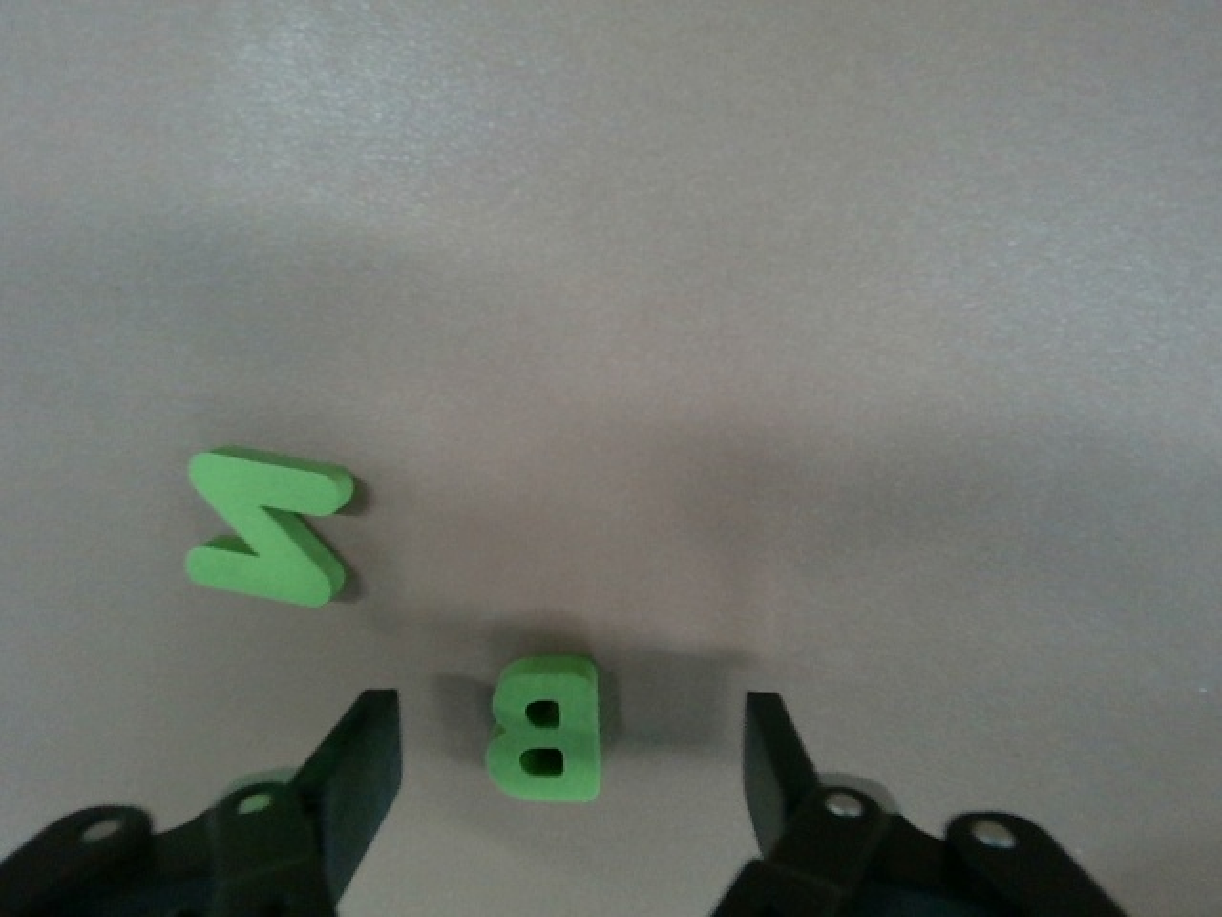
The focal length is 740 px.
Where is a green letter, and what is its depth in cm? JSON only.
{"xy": [273, 558], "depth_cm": 15.1}
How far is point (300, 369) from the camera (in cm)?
15.1
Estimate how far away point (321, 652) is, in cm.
16.6
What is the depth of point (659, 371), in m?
0.146
